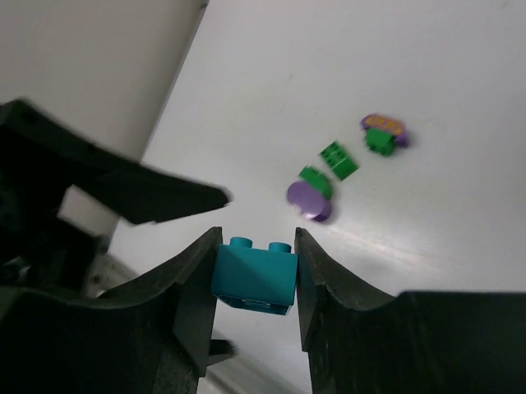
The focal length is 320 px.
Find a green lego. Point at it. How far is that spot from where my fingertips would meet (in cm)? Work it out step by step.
Where the fingertips would meet: pixel (257, 236), depth ≈ 14.9 cm
Green lego: pixel (339, 160), depth ≈ 44.3 cm
Forward = object depth - fingertip depth = 44.3 - 14.9 = 29.4 cm
Right of the fingertips ≈ 10.0 cm
Down from the fingertips ≈ -6.6 cm
Straight-line distance = √(forward² + right² + down²) = √(29.4² + 10.0² + (-6.6)²) = 31.7 cm
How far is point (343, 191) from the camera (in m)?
0.45
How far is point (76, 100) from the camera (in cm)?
63.0
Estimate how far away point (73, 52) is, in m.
0.61
